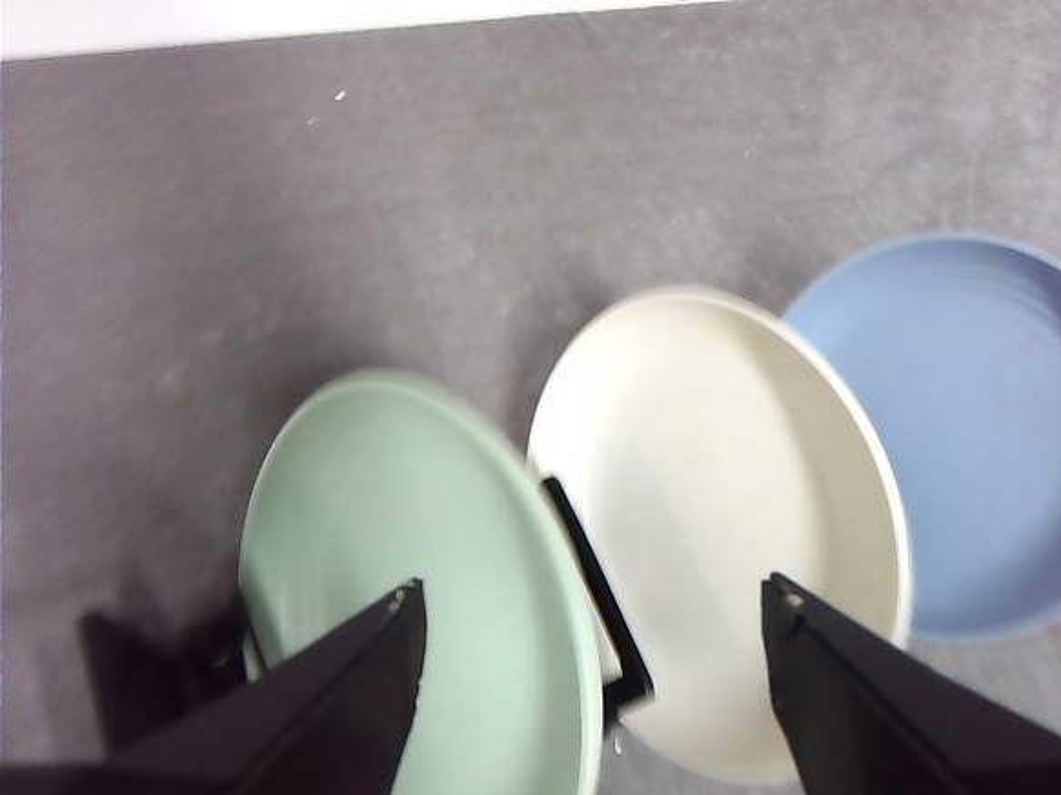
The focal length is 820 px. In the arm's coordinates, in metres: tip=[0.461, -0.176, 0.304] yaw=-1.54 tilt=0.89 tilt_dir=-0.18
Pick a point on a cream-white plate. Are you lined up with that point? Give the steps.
Cream-white plate: pixel (730, 508)
Where the gripper would land, going straight down: (463, 772)
Error right in the image ≈ 0.104 m
Error up in the image ≈ 0.106 m
Image right, in the arm's axes = (cos(yaw), sin(yaw)) = (cos(-1.54), sin(-1.54)) = (0.031, -1.000)
Image up, in the arm's axes = (-sin(yaw), cos(yaw)) = (1.000, 0.031)
Move = error right × image right + error up × image up = 0.104 × (0.031, -1.000) + 0.106 × (1.000, 0.031) = (0.109, -0.101) m
New position = tip + move = (0.461, -0.176) + (0.109, -0.101) = (0.570, -0.277) m
Length of the move = √(0.109² + (-0.101)²) = 0.149 m
Lined up (within 0.02 m)? 0.149 ≥ 0.02, so no
